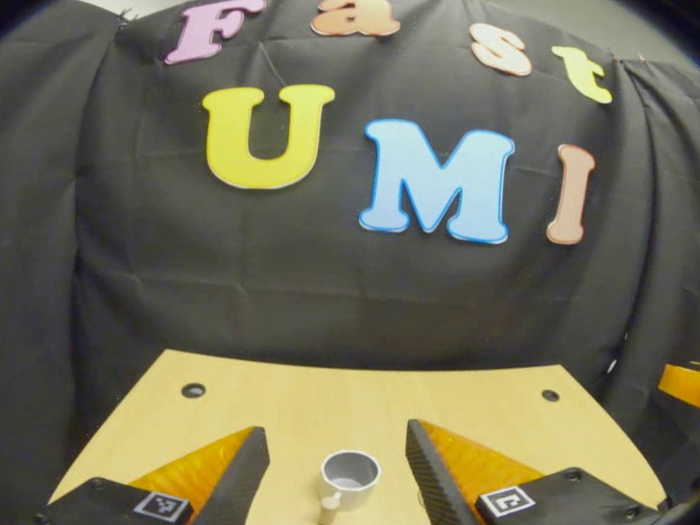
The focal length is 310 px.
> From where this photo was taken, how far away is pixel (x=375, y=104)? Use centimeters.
Somewhere near 66.7 cm.
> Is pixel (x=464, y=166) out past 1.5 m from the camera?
No.
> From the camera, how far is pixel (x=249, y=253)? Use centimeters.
Looks like 74.6 cm.
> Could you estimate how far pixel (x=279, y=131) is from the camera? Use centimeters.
I'd say 69.1 cm.
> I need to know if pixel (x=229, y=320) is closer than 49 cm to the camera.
No.
